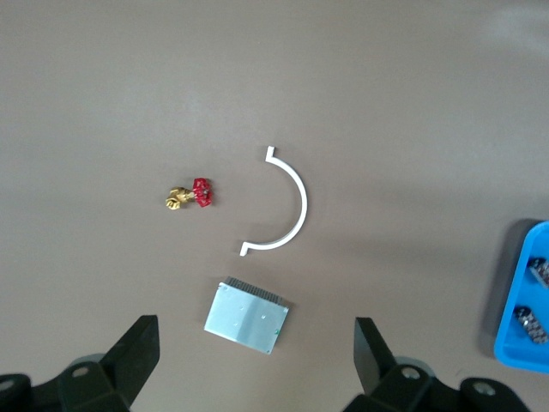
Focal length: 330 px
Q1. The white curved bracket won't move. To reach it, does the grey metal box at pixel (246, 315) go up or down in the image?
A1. up

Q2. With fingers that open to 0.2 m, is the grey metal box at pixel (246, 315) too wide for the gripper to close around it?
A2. no

